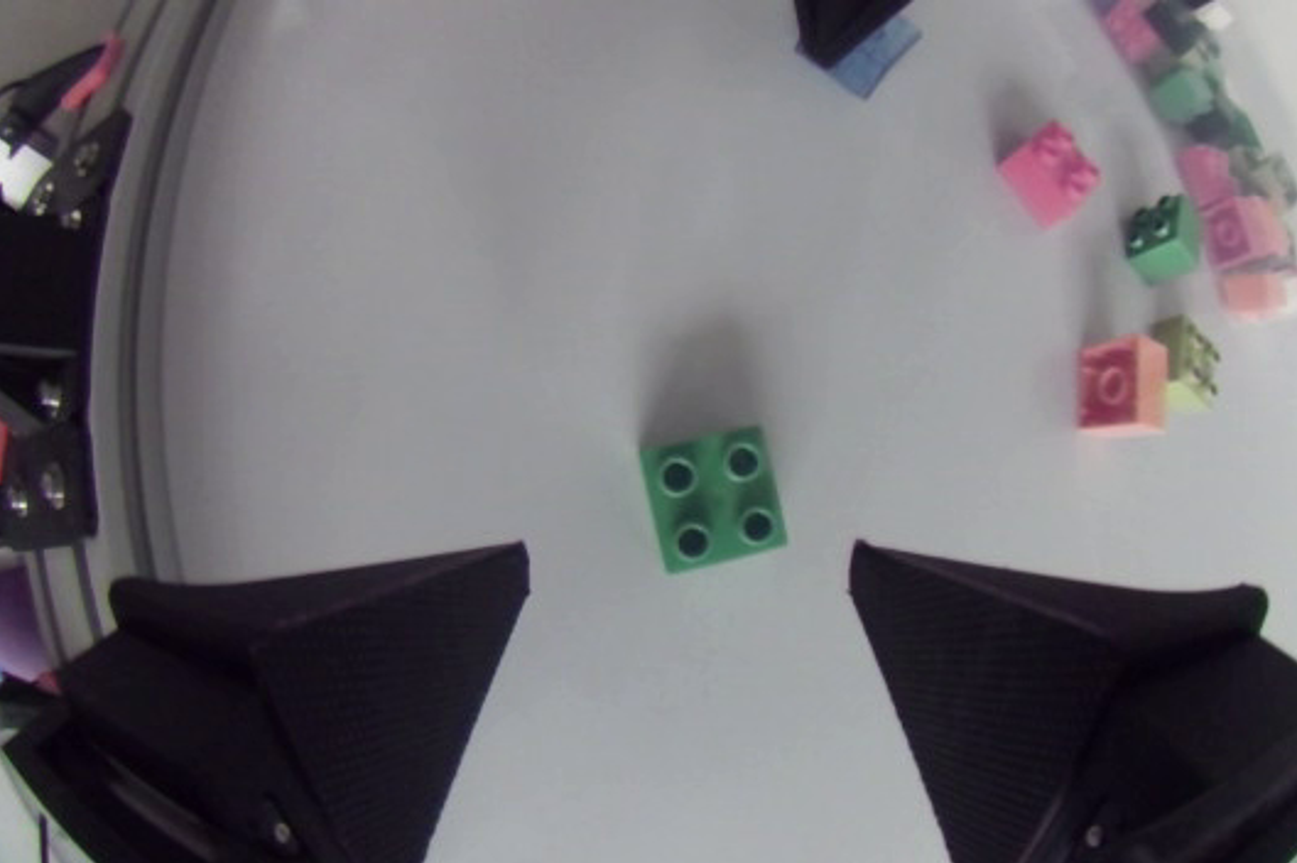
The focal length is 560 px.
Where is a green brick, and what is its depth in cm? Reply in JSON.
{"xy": [717, 498], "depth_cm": 13.5}
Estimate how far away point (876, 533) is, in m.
0.159
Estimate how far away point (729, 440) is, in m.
0.137
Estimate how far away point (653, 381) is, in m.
0.155
